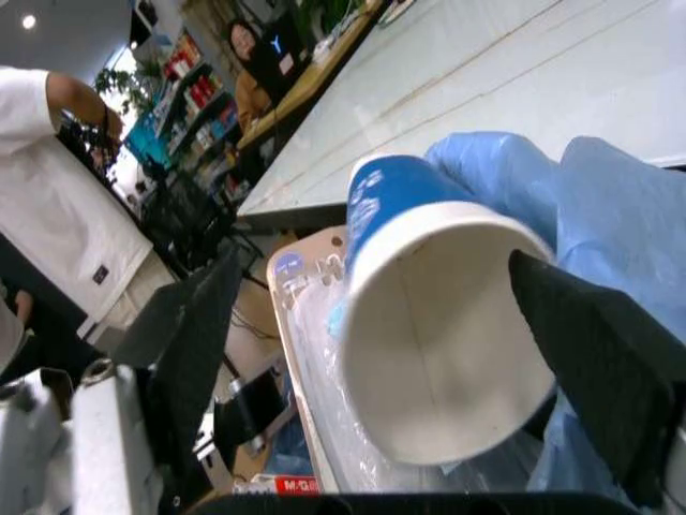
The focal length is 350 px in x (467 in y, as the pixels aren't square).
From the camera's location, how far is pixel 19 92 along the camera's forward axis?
0.944 metres

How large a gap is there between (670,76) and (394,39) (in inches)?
25.69

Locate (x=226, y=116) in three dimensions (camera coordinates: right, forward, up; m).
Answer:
(-0.929, 2.920, 0.929)

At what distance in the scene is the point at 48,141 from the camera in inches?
41.33

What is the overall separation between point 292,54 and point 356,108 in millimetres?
1505

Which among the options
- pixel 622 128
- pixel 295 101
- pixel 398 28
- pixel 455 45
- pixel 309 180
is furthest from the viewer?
pixel 295 101

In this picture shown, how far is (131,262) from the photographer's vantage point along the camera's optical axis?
115.1cm

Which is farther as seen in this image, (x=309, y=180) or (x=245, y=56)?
(x=245, y=56)

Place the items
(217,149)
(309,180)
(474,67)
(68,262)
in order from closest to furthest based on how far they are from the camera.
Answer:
(474,67), (309,180), (68,262), (217,149)

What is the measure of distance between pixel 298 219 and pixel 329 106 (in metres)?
0.327

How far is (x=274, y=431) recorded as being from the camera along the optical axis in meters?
0.242

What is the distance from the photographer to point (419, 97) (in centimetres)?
48.4

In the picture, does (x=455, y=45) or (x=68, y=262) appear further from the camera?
(x=68, y=262)

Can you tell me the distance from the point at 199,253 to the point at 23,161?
6.310 feet

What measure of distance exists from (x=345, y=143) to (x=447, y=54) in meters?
0.193

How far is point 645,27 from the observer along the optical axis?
25.1 centimetres

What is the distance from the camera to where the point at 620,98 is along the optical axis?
230 millimetres

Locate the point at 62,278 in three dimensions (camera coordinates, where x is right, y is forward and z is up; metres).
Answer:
(-0.876, 1.101, -0.035)

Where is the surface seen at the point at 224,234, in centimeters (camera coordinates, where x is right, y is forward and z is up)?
(-95.8, 296.0, 18.4)

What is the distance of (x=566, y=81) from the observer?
0.281 m

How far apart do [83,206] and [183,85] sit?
203.4 centimetres

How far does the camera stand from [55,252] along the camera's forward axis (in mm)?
1069
